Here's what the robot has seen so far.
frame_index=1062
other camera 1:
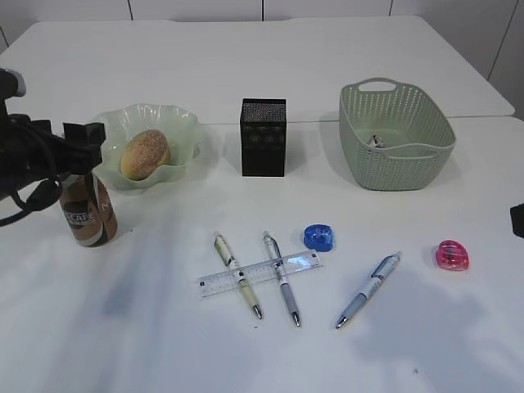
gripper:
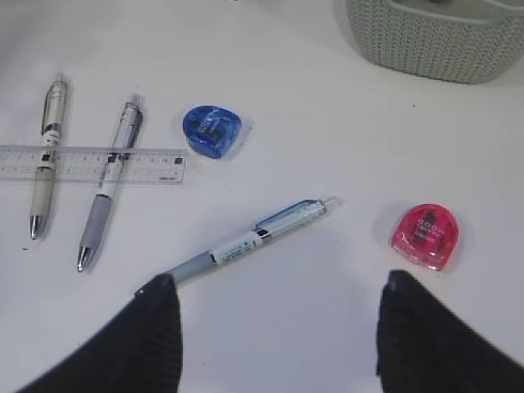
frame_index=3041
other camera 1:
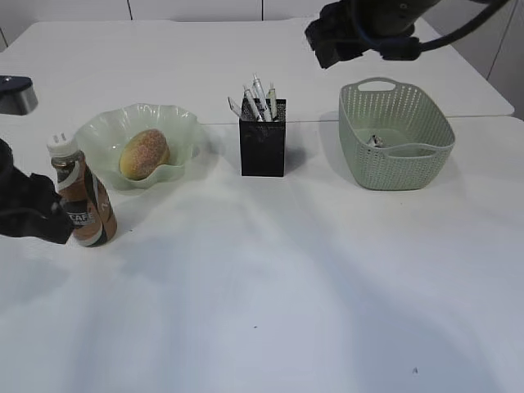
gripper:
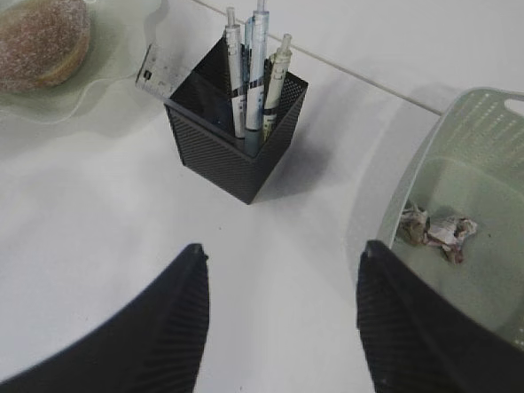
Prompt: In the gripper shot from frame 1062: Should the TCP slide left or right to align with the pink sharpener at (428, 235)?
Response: right

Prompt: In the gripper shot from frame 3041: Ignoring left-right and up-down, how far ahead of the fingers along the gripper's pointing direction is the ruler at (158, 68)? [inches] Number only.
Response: 6.8

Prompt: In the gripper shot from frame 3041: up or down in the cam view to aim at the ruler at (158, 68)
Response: up

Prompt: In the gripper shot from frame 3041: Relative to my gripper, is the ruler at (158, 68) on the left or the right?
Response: left

